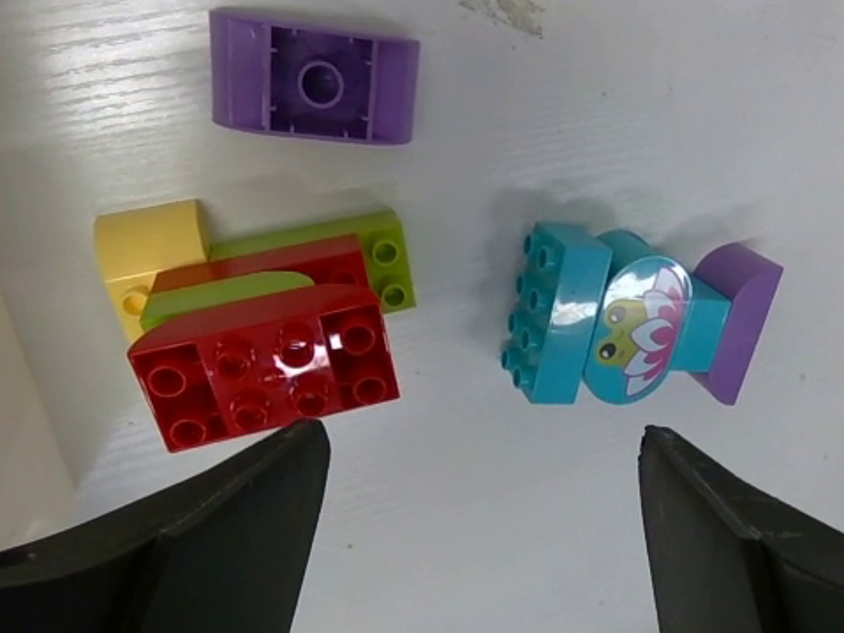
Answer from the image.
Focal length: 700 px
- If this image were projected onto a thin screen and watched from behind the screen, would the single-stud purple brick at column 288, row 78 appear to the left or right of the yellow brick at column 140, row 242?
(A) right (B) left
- B
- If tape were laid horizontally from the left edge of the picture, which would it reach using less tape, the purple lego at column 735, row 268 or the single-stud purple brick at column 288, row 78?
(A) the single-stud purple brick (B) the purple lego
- A
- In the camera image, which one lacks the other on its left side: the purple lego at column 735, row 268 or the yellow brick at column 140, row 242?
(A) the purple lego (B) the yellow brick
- B
